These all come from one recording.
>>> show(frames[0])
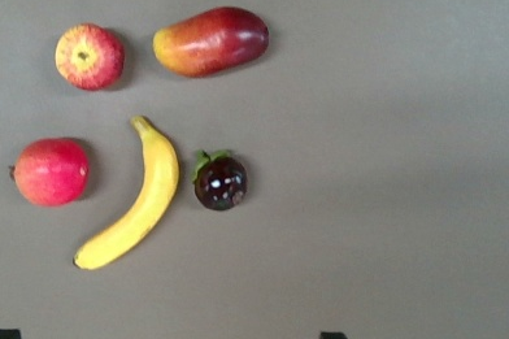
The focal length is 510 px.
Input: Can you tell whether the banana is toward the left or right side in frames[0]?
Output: Left.
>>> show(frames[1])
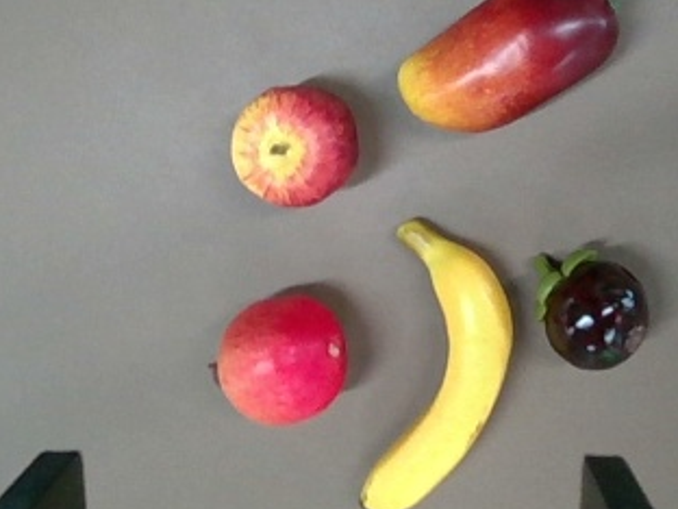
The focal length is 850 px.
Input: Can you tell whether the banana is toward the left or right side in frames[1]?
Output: Right.
